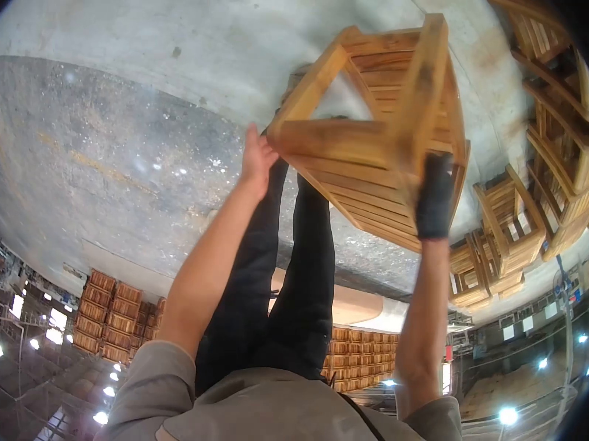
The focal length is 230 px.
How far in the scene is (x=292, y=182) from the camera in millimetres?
1091

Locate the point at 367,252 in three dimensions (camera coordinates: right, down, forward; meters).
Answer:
(0.544, 0.240, 1.626)

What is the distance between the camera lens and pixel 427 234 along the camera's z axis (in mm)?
282

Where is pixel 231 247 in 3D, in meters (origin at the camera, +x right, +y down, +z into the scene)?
(-0.104, 0.044, 0.364)

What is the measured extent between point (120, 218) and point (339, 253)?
178.9cm

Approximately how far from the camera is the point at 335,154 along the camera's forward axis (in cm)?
33.9

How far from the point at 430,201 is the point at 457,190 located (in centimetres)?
46.5

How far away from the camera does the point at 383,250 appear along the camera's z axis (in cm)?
158.7

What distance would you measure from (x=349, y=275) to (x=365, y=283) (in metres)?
0.276

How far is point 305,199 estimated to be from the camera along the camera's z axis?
636mm

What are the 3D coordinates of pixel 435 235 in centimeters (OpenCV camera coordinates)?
(20.0, 2.0, 27.5)

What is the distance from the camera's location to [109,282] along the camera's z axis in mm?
3013

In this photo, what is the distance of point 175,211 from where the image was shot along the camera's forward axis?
1.308 m

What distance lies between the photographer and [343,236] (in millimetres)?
1462

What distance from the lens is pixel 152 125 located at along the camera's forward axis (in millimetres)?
796

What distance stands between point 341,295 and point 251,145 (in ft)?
4.815

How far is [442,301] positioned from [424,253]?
81mm
